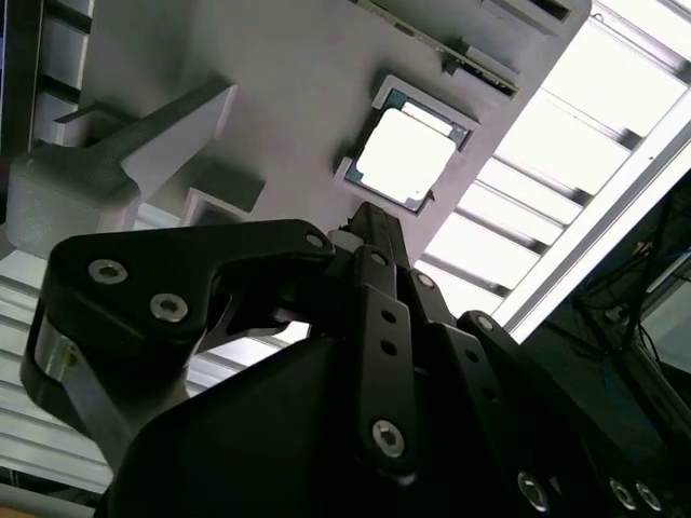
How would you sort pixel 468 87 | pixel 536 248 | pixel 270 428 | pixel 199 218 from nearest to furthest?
1. pixel 270 428
2. pixel 468 87
3. pixel 199 218
4. pixel 536 248

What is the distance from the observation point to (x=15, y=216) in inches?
4.48

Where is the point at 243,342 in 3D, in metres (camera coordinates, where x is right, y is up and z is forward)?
(-0.077, -0.066, 0.331)

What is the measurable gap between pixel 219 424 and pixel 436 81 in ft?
0.683

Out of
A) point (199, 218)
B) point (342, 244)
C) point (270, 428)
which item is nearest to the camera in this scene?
point (270, 428)

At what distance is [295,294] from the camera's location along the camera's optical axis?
0.109m

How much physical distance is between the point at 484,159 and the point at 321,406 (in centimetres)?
20.6

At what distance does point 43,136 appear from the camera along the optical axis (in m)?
0.251

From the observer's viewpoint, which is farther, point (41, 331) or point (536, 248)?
point (536, 248)

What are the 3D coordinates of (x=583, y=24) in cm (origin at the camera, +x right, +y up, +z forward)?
(11.6, 11.3, 20.6)

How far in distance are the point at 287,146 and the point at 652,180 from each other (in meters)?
0.216

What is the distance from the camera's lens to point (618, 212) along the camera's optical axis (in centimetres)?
26.3

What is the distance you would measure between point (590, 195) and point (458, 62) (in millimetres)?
125

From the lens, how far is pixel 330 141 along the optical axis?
0.241m

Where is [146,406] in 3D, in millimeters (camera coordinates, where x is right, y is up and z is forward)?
(-31, -23, 66)

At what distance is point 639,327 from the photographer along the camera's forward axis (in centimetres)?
104.0

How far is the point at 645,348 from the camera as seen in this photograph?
40.47 inches

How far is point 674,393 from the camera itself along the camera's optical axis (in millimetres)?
956

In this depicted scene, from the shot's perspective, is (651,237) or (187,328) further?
(651,237)

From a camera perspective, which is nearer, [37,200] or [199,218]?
[37,200]

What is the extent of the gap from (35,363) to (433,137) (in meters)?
0.195

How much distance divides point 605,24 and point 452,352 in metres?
0.209

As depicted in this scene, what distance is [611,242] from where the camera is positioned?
0.273 m
